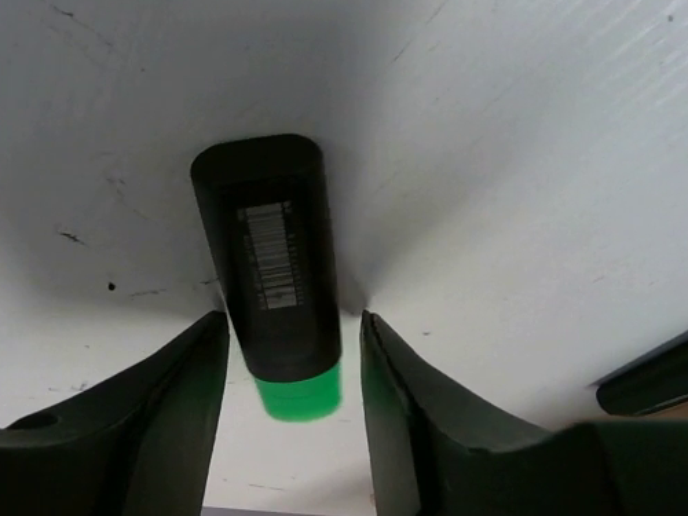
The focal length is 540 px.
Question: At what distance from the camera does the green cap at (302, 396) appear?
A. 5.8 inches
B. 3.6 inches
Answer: A

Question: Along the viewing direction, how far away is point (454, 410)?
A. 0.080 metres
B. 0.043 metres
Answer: A

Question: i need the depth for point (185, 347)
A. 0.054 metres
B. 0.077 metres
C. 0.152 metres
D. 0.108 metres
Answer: D

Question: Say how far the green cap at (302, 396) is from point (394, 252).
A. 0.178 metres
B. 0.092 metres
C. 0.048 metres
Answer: C

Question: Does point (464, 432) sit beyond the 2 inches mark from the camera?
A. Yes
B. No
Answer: A

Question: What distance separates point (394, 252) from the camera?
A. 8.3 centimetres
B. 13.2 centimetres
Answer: B

